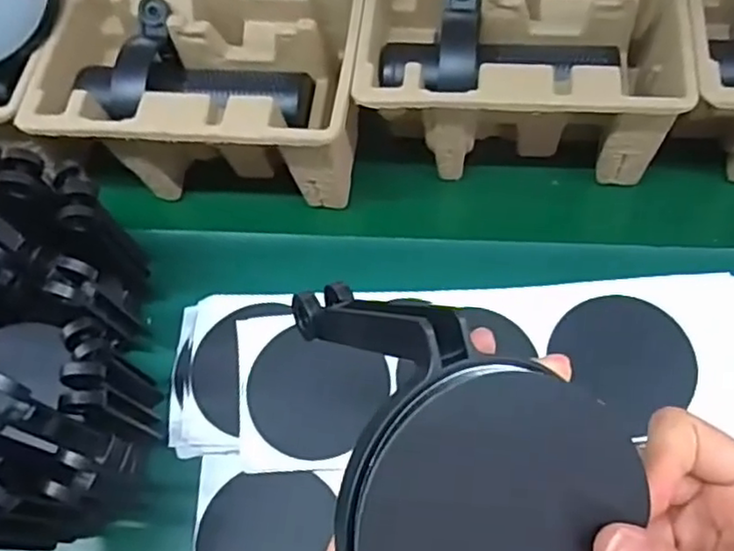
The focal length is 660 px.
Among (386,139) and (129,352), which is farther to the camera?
(386,139)

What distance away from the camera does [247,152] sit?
1.751 feet

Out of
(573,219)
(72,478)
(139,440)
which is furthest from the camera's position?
(573,219)

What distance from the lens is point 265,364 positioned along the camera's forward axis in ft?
1.489

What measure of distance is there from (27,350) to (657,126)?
45.0cm

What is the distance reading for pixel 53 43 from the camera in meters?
0.502

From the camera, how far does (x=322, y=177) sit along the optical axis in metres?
0.495

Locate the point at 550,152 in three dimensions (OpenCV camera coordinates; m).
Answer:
(0.148, -0.099, 0.528)

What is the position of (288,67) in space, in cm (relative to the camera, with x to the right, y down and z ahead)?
(-5.9, -15.7, 50.8)

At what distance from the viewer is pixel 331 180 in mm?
500

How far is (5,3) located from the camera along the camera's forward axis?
1.681ft

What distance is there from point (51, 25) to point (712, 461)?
51.5 centimetres

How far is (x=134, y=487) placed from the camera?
0.442 meters

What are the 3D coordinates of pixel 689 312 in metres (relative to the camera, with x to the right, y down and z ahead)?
(0.228, 0.026, 0.453)

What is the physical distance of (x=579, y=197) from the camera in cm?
53.5

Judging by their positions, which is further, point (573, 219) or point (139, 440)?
point (573, 219)

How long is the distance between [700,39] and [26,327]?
49.0 cm

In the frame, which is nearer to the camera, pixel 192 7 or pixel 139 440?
pixel 139 440

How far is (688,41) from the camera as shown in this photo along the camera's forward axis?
1.436 feet

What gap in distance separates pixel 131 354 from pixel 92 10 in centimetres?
26.8

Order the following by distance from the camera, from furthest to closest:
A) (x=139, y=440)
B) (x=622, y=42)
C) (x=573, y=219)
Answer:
(x=573, y=219)
(x=622, y=42)
(x=139, y=440)

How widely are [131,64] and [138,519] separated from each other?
1.039ft

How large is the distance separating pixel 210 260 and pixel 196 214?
5.7 cm
